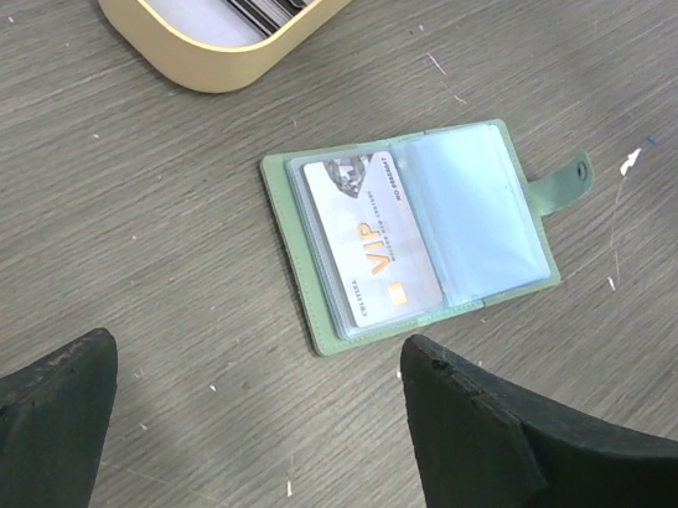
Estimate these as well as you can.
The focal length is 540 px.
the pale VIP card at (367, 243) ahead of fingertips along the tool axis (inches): 4.2
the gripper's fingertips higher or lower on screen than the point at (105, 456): higher
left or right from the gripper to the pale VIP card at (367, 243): right
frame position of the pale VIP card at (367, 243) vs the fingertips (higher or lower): higher
